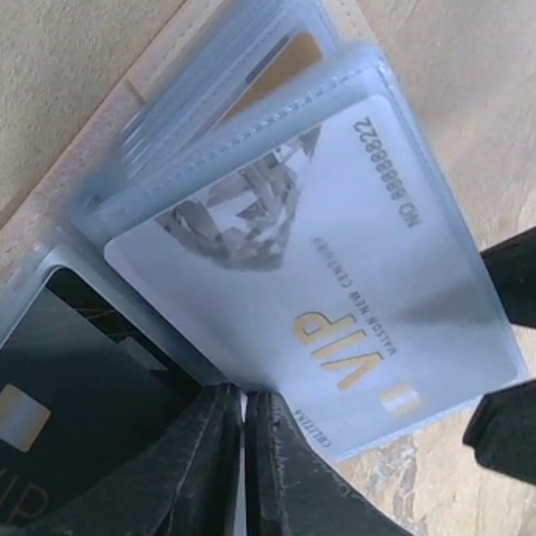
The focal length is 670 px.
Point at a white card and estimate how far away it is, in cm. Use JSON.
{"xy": [306, 267], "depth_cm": 12.9}
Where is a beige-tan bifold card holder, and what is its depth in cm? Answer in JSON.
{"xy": [236, 246], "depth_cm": 12.4}
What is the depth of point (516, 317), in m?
0.155
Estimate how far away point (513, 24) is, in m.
0.230
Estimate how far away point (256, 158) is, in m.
0.113
